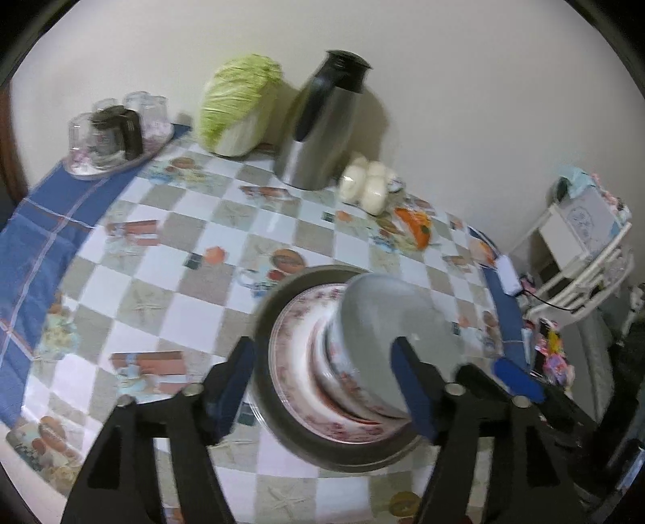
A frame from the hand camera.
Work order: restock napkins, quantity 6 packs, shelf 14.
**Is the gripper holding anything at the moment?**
No, its fingers are open and do not appear to be holding anything.

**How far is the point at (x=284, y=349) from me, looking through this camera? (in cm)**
24.5 cm

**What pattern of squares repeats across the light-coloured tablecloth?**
Checkered

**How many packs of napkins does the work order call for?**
The work order calls for 6 packs of napkins.

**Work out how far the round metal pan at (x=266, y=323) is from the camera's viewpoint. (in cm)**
23.6 cm

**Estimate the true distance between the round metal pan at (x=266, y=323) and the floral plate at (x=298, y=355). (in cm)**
5.1 cm

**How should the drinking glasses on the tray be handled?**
Gently, as they can break

